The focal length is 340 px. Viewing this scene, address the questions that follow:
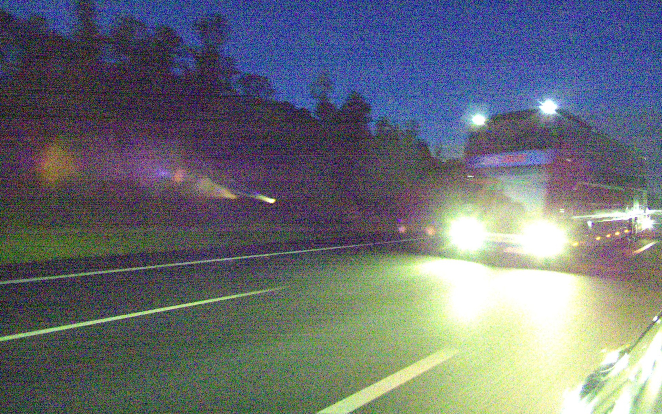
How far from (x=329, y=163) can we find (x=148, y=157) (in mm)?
13588

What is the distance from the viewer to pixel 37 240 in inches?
433

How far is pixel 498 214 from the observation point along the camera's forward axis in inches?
364

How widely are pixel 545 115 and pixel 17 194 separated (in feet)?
61.0

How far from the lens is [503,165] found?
9180 millimetres

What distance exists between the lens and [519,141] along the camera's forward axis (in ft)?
34.7

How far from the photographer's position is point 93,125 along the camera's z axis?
2104 centimetres

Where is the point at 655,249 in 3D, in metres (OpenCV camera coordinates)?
(11.19, 1.53, 11.64)

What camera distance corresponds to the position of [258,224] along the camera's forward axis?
1576 centimetres

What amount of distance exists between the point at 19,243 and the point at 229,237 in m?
6.60

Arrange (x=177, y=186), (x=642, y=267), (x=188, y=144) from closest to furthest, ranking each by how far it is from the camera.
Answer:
(x=642, y=267) → (x=177, y=186) → (x=188, y=144)

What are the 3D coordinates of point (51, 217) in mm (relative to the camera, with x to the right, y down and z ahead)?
(-10538, 520, 13096)

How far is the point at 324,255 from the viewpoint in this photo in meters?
10.2

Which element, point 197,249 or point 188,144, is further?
point 188,144

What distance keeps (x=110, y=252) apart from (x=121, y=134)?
1057 centimetres

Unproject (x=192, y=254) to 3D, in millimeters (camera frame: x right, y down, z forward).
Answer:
(-4127, 1528, 10525)

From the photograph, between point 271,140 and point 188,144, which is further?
point 271,140

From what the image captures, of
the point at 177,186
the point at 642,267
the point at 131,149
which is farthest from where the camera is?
the point at 131,149

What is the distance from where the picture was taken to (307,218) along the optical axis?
1979 centimetres

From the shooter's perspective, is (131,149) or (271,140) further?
(271,140)

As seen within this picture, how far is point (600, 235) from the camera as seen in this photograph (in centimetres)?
1061

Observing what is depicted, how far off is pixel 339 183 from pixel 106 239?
1863 centimetres

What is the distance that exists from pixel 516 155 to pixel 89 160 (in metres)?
18.6
